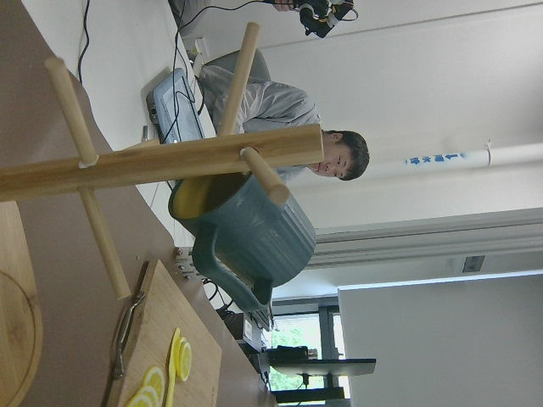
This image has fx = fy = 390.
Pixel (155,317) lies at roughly 0.57 m from the camera.
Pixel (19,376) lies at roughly 0.34 m from the camera.
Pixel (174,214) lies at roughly 0.27 m from the camera.
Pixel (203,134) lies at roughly 1.15 m from the camera.
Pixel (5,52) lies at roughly 0.37 m from the camera.
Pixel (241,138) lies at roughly 0.25 m from the camera.
